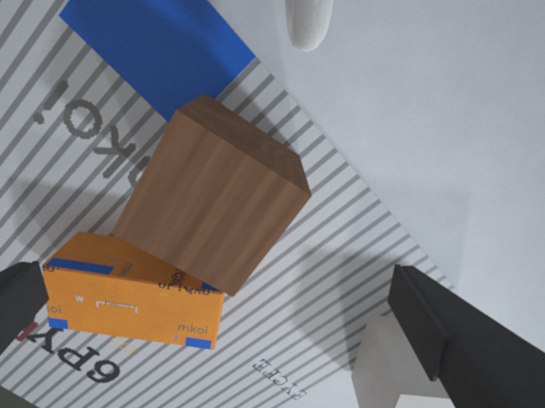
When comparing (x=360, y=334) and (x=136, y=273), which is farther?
(x=360, y=334)

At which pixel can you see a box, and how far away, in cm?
(128, 294), 15.3 cm

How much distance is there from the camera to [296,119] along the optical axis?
0.156 m

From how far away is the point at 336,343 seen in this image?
21.1 centimetres

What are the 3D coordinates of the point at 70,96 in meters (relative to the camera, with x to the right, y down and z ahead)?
(-0.091, -0.049, 0.150)

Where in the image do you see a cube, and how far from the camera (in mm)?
(214, 195), 115 mm

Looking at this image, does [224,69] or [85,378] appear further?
[85,378]

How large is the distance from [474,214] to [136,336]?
0.182 m

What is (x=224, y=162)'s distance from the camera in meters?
0.110

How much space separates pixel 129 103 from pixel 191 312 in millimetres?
101

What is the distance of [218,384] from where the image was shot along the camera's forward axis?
225mm

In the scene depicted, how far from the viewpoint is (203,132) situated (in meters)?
0.106

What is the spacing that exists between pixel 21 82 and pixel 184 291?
4.66 inches

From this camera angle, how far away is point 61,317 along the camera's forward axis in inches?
6.24

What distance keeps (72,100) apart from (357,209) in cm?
14.6

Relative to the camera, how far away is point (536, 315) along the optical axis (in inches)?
8.08

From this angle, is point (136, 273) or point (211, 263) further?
point (136, 273)

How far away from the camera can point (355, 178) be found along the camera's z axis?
0.168m

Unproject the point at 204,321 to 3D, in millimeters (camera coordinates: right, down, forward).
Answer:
(-33, 56, 160)
